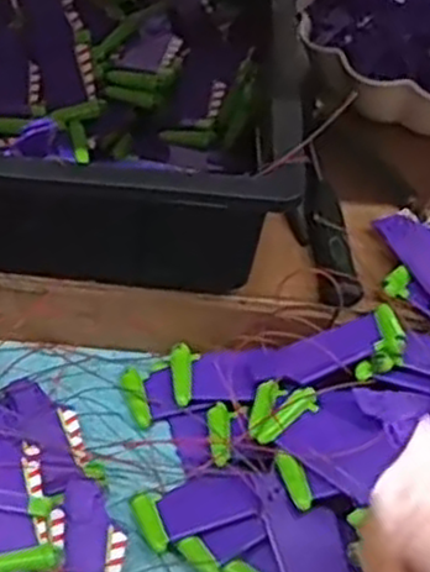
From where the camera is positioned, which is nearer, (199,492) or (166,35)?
(199,492)

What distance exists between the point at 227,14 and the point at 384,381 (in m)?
0.362

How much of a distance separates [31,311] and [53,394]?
0.056m

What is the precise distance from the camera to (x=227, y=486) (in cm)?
48.2

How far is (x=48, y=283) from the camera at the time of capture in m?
0.535

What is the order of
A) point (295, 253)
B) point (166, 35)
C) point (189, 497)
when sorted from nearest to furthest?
point (189, 497)
point (295, 253)
point (166, 35)

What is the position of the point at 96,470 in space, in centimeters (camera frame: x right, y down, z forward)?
(-6.8, 10.5, 49.0)

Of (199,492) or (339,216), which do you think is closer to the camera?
(199,492)

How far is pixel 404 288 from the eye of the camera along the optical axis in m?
0.543

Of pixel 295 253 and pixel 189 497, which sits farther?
pixel 295 253

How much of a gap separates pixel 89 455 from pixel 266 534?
110 mm

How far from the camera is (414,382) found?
0.505 m

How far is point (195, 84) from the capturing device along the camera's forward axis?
67.4 cm

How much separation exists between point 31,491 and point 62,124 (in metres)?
0.255

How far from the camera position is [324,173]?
637mm

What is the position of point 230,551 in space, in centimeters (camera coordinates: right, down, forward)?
(0.7, 14.1, 46.2)

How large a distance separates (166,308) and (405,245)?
15.4 cm

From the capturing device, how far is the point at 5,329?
0.550 meters

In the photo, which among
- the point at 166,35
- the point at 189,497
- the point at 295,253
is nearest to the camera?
the point at 189,497

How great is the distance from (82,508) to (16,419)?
7.1 cm

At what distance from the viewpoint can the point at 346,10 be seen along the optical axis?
2.236 feet

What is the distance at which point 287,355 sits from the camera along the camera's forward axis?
53.9 centimetres

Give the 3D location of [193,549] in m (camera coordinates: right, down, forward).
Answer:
(-0.012, 0.141, 0.465)
